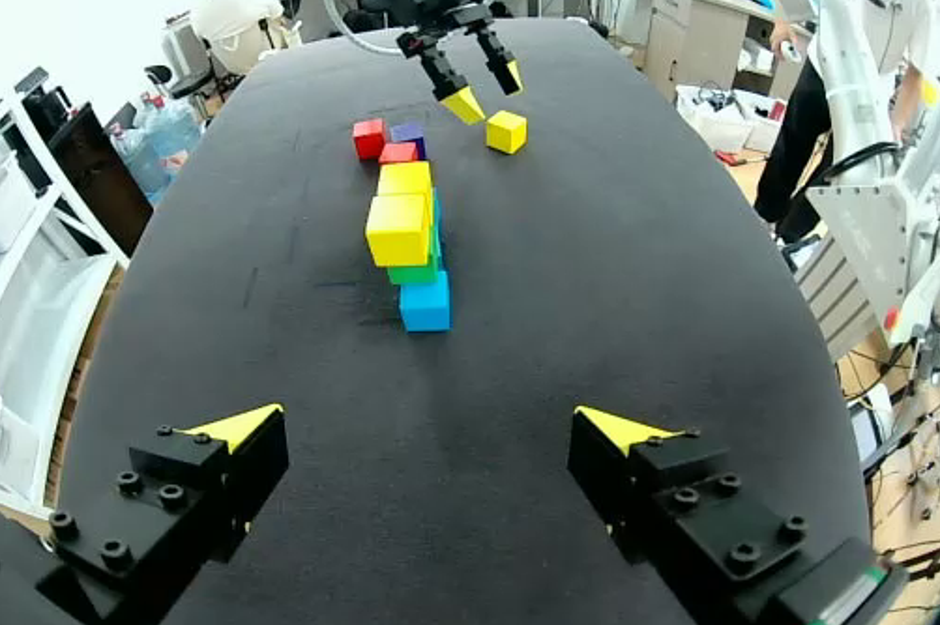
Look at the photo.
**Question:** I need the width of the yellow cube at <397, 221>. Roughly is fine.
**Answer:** 0.03 m

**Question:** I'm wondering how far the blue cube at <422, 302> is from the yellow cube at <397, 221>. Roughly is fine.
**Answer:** 0.06 m

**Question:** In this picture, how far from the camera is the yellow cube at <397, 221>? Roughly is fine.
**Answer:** 0.21 m

